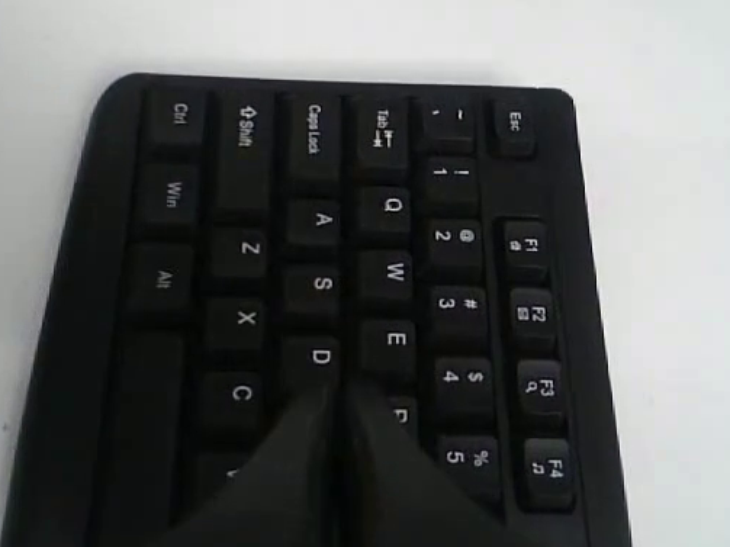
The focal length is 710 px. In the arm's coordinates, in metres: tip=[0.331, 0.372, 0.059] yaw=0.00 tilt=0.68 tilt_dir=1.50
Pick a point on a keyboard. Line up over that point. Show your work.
Keyboard: pixel (273, 240)
Where the gripper would land: (311, 483)
Offset right in the picture ≈ -0.013 m
Offset up in the picture ≈ 0.061 m
Picture right, in the arm's axes = (cos(yaw), sin(yaw)) = (cos(0.00), sin(0.00)) = (1.000, 0.000)
Picture up, in the arm's axes = (-sin(yaw), cos(yaw)) = (0.000, 1.000)
Move = offset right × picture right + offset up × picture up = -0.013 × (1.000, 0.000) + 0.061 × (0.000, 1.000) = (-0.013, 0.061) m
Goal = tip + move = (0.331, 0.372) + (-0.013, 0.061) = (0.318, 0.433) m
Distance to move = √((-0.013)² + 0.061²) = 0.062 m
Lined up before the move (within 0.02 m)? 0.062 ≥ 0.02, so no
